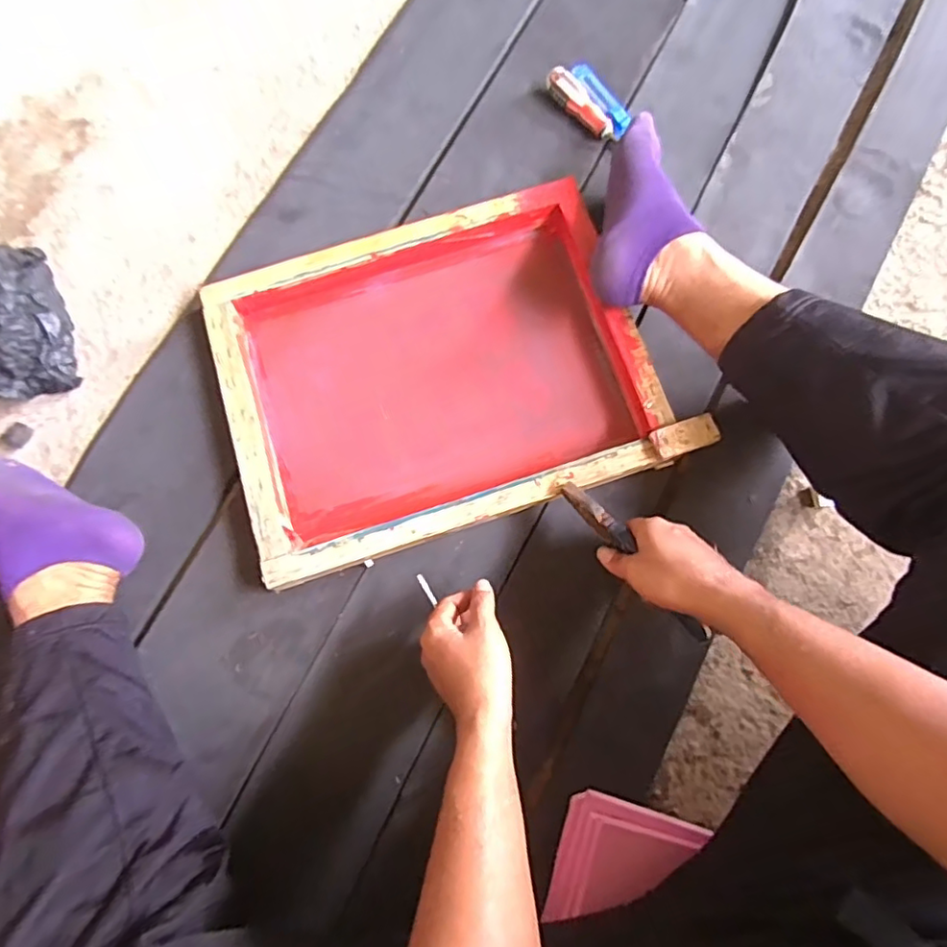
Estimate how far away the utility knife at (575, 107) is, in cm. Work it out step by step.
Edge pixels: (548, 72), (611, 135)
Real size across the view: about 11.2 cm
Size in the image = sqrt((611 - 548)^2 + (135 - 72)^2) = 89 px
Focal length: about 590 px
Depth = focal length * real size / size in the image = 590 * 11.2 / 89 = 74.2 cm
